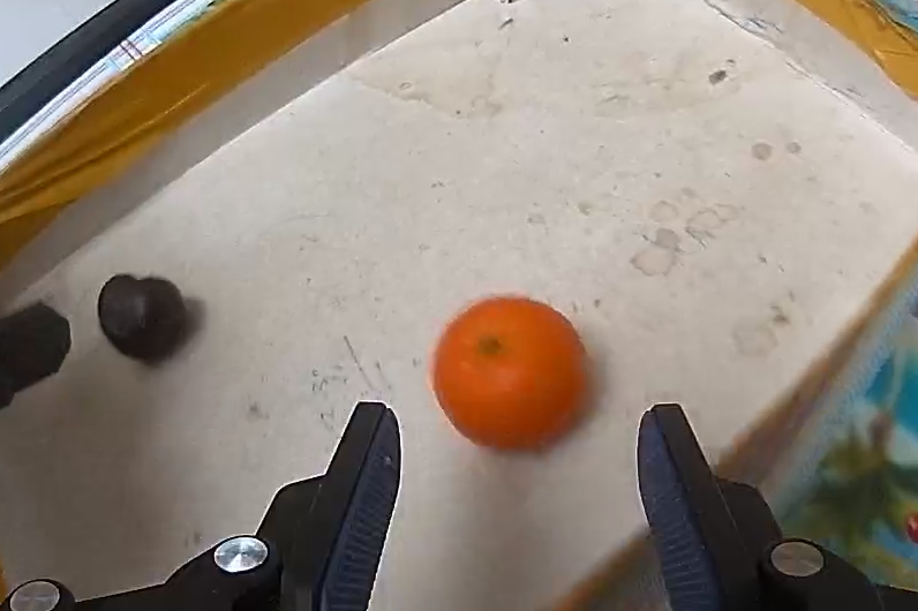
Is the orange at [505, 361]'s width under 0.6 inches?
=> No
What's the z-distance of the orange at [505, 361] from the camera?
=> 5.9 inches from the camera.
